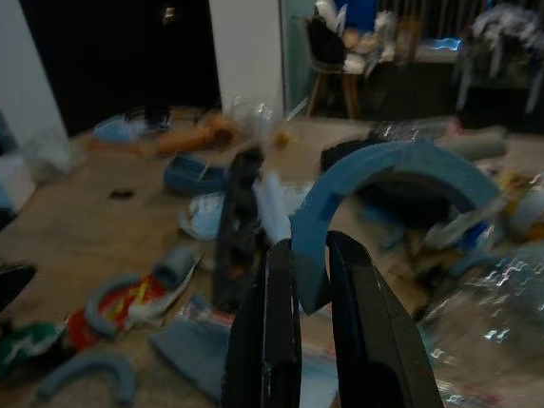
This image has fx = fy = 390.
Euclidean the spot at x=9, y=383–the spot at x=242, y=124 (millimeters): 457
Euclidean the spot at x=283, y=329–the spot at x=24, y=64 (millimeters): 1053
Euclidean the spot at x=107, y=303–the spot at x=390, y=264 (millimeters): 237
